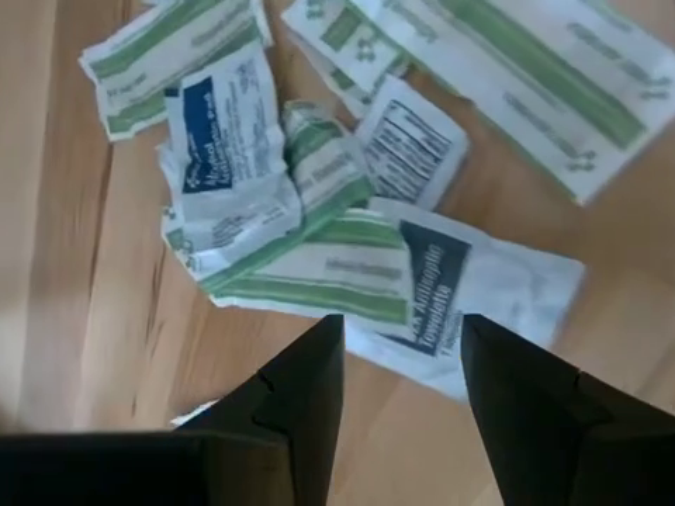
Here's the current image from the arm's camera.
Dragging the green-and-white strip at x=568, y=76 to the right in the image: toward the centre or away from the centre?
Answer: away from the centre
Suppose the image is rotated so its right edge becomes the top edge. Would the green-and-white strip be above or below the white packet at x=415, y=141?
Answer: above
